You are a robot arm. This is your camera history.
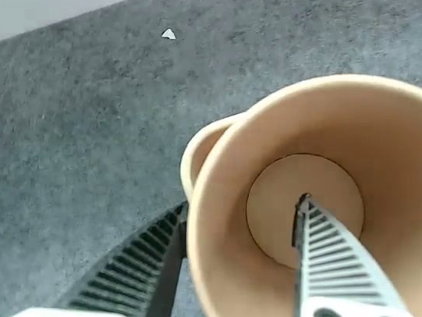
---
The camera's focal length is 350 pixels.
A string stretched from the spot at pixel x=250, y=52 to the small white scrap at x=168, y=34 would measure 7.3 cm.
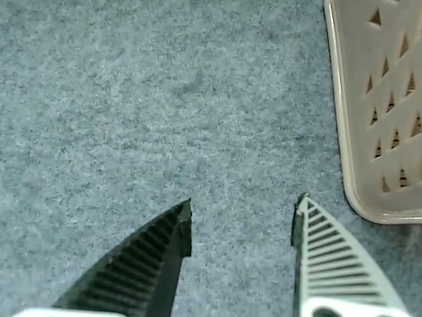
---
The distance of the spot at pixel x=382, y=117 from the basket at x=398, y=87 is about 1.7 cm.
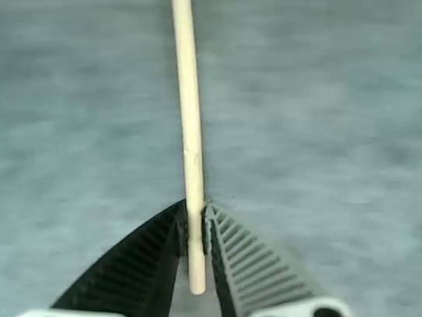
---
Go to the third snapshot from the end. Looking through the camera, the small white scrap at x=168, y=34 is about 30.6 cm away.
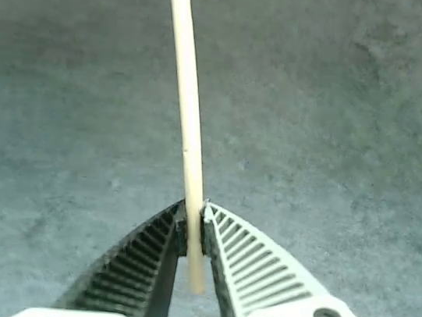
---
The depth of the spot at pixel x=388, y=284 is 24.8 cm.
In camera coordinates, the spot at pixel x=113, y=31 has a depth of 31.1 cm.
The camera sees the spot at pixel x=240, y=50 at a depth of 29.5 cm.
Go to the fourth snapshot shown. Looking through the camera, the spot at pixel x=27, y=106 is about 30.5 cm away.
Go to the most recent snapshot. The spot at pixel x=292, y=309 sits 7.8 cm from the camera.
